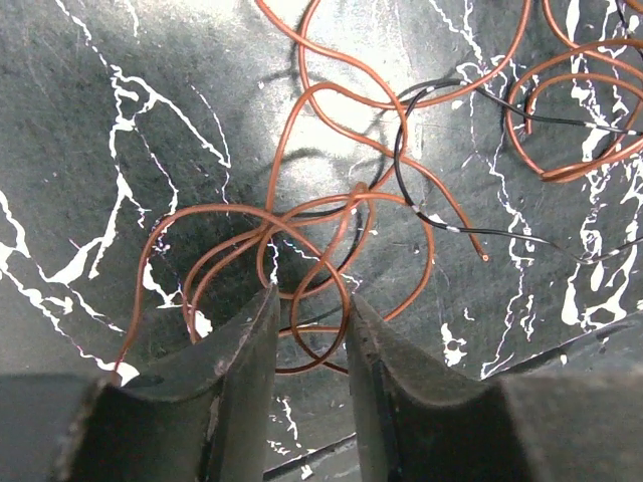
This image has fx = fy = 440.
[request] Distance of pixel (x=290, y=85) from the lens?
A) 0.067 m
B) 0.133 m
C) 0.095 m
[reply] B
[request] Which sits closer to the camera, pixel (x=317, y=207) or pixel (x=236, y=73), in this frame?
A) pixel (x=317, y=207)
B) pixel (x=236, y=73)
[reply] B
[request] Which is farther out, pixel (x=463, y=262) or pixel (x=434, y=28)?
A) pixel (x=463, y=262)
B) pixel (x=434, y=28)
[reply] A
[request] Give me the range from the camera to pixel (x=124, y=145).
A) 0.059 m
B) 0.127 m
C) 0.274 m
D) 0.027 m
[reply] B
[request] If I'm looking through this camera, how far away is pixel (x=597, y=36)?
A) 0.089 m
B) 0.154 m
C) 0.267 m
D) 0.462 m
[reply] B
